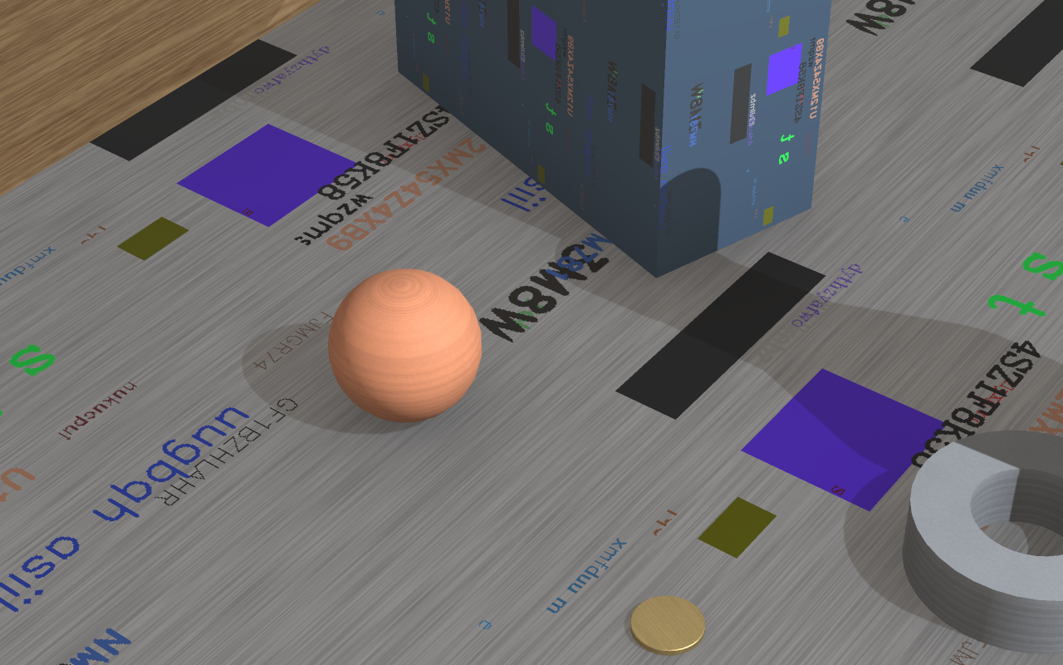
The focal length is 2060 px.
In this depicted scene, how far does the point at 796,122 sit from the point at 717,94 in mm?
40

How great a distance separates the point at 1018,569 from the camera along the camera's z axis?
508mm

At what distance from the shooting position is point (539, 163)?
0.665 meters

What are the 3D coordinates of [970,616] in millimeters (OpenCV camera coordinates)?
(109, 71, 513)

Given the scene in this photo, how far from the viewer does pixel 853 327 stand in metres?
0.613

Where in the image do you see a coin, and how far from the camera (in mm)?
[668, 625], 517 mm

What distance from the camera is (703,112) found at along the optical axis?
604 millimetres

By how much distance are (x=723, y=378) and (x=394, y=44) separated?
21.4 centimetres

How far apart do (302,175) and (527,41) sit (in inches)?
3.56

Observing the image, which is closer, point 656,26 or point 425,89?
point 656,26

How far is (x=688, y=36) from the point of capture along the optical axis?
0.583 m

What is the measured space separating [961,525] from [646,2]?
6.74 inches

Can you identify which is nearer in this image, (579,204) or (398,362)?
(398,362)

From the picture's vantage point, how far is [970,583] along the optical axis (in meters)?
0.507

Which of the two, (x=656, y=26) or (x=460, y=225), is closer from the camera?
(x=656, y=26)

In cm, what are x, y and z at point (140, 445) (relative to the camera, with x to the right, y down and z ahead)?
(-10.9, 3.2, 57.4)

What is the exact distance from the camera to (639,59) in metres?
0.593

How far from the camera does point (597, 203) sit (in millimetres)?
644
